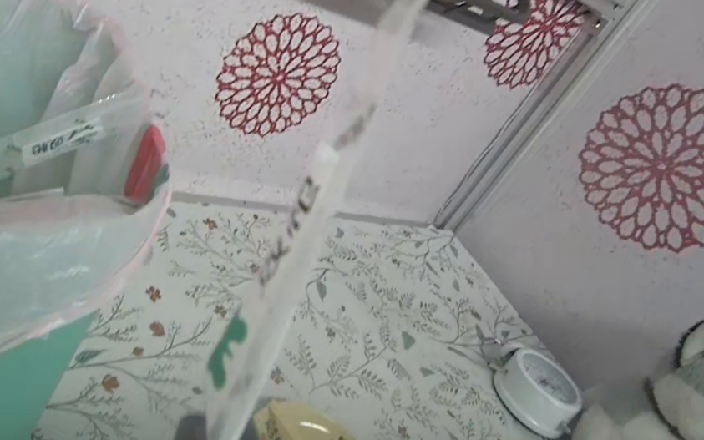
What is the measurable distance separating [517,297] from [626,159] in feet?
0.837

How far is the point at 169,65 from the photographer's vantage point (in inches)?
22.91

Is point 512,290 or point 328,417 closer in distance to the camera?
point 328,417

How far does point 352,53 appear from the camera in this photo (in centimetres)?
71.0

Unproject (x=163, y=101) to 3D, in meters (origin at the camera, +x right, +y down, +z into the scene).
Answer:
(-0.220, -0.128, 0.610)

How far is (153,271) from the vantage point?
570mm

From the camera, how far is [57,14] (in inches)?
12.22

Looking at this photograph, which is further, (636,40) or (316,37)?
(636,40)

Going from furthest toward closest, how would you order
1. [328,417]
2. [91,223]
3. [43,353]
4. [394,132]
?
[394,132], [328,417], [43,353], [91,223]

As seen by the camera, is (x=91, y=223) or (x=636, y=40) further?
(x=636, y=40)

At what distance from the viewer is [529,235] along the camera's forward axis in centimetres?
98.9

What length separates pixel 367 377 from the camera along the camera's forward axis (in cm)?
65.2

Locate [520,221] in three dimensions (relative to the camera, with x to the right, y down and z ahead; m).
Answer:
(0.256, -0.007, 1.000)

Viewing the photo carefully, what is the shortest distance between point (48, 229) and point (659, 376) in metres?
0.685

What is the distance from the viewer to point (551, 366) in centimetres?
80.7

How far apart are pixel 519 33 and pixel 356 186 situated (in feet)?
1.023

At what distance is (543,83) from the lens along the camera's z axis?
3.066 feet

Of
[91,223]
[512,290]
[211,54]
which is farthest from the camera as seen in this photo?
[512,290]

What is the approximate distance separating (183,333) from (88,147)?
0.303 m

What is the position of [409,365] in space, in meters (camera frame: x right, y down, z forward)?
(0.055, 0.150, 0.707)

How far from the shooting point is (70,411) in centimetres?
42.5

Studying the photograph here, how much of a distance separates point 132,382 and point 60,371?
221 mm

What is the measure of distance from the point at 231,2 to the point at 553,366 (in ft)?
1.902
